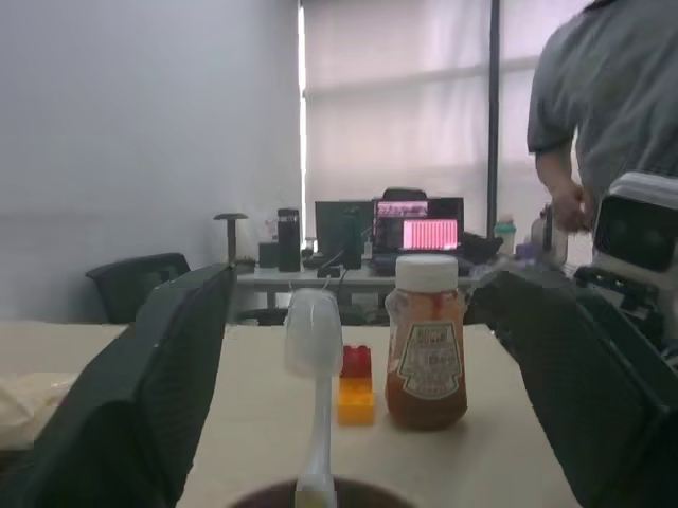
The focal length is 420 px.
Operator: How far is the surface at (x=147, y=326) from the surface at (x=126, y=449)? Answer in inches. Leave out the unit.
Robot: 0.7
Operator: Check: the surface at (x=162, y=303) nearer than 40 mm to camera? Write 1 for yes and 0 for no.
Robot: 0
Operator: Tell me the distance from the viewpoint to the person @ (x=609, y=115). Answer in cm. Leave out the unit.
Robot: 89.9
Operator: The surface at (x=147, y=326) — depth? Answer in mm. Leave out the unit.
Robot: 68
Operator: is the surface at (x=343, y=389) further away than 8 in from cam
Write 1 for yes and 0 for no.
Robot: 1
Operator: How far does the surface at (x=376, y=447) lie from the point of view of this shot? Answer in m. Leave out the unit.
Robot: 0.349
